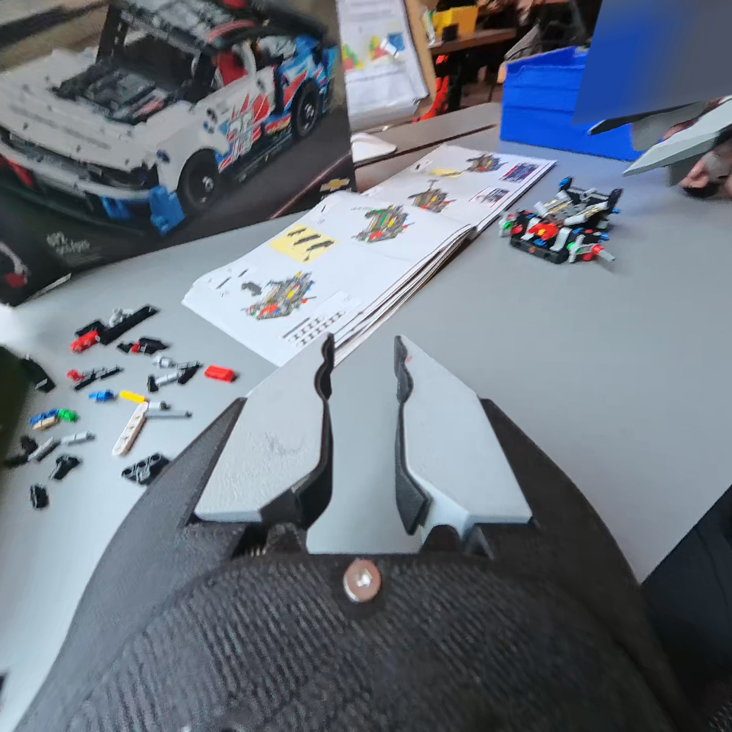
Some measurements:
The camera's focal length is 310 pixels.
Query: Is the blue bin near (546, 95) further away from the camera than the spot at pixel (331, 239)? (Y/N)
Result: Y
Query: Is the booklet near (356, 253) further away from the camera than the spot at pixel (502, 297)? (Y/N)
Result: Y
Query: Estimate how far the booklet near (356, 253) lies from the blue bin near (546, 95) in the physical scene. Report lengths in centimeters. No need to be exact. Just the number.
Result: 44
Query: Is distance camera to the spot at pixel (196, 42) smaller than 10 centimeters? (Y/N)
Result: N
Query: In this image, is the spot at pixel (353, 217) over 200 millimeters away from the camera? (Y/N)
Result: Y
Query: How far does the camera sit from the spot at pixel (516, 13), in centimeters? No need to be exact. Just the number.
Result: 368
